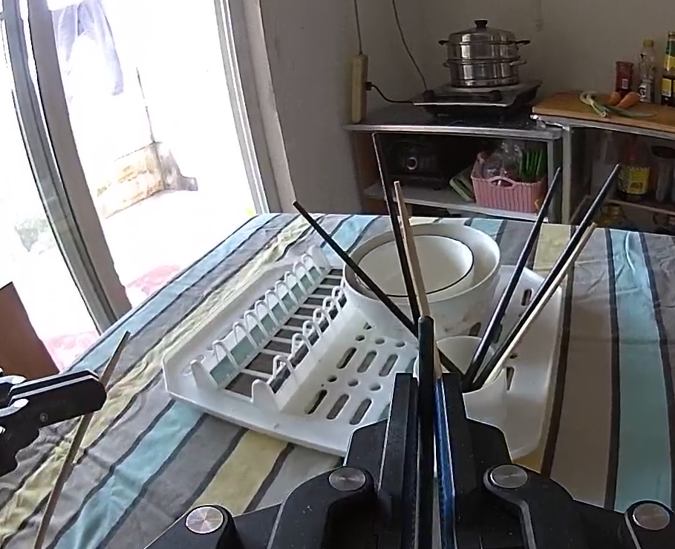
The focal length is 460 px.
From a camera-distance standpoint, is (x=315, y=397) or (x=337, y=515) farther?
(x=315, y=397)

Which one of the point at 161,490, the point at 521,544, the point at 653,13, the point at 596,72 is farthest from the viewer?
the point at 596,72

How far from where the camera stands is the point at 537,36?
53.74 inches

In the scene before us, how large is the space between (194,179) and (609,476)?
137.63 inches

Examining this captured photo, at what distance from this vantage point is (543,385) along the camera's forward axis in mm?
342

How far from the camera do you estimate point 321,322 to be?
19.84 inches

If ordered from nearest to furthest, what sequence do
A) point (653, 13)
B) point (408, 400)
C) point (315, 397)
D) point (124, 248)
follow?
point (408, 400)
point (315, 397)
point (653, 13)
point (124, 248)

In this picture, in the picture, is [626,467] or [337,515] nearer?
[337,515]

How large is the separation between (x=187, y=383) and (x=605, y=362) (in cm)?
41.2

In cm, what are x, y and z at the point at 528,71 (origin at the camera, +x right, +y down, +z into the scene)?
(67.1, -75.0, 144.9)

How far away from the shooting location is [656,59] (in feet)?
3.636

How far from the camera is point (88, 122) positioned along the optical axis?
94.61 inches

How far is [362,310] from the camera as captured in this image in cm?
41.9

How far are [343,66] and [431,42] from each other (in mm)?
456

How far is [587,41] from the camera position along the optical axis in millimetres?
1254

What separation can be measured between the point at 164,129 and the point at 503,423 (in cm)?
366.4

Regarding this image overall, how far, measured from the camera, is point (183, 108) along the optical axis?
3.062 meters

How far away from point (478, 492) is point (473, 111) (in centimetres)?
133.5

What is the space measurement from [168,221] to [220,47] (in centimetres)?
210.1

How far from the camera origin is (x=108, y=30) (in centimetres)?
224.6

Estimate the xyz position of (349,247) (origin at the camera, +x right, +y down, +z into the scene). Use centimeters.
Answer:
(1.7, -3.9, 66.5)

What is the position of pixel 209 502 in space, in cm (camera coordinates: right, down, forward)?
(-11.1, 18.2, 33.0)

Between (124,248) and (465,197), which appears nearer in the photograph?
(465,197)
